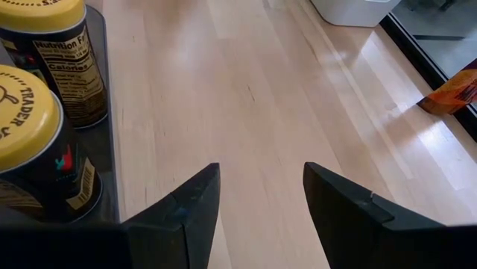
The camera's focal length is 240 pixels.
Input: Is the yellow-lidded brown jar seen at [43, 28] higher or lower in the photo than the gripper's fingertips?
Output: higher
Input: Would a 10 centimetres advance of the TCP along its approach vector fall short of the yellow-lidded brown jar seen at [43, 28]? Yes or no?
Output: no
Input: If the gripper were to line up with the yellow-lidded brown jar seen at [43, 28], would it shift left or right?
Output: left
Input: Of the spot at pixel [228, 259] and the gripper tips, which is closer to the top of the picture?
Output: the gripper tips
